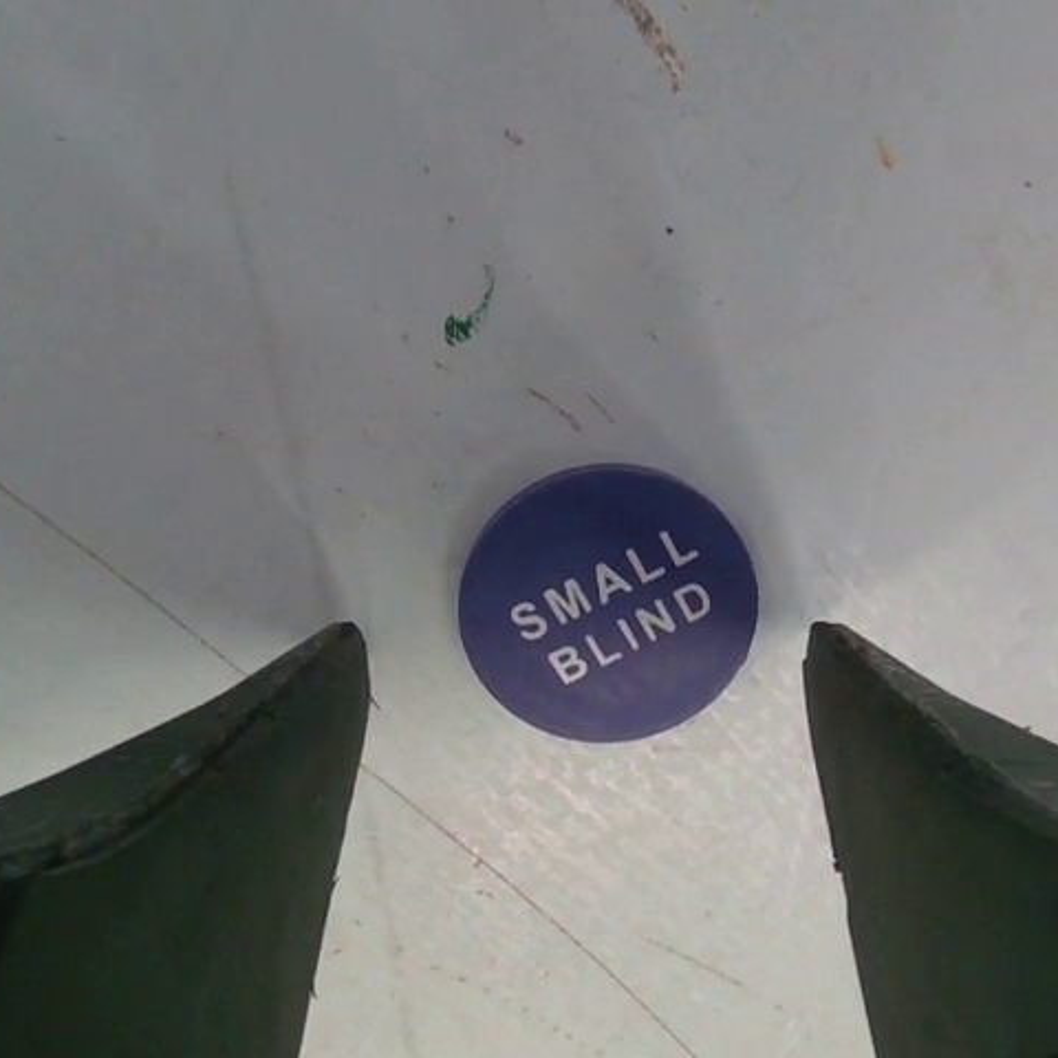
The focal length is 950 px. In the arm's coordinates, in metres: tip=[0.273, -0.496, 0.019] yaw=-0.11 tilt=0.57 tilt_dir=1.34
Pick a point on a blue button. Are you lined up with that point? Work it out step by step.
Blue button: pixel (611, 578)
Going straight down, the gripper lands at: (581, 634)
Error right in the image ≈ 0.005 m
Error up in the image ≈ 0.010 m
Image right, in the arm's axes = (cos(yaw), sin(yaw)) = (cos(-0.11), sin(-0.11)) = (0.994, -0.110)
Image up, in the arm's axes = (-sin(yaw), cos(yaw)) = (0.110, 0.994)
Move = error right × image right + error up × image up = 0.005 × (0.994, -0.110) + 0.010 × (0.110, 0.994) = (0.006, 0.009) m
New position = tip + move = (0.273, -0.496) + (0.006, 0.009) = (0.279, -0.487) m
Distance to move = √(0.006² + 0.009²) = 0.011 m
Lined up (within 0.02 m)? 0.011 < 0.02, so yes
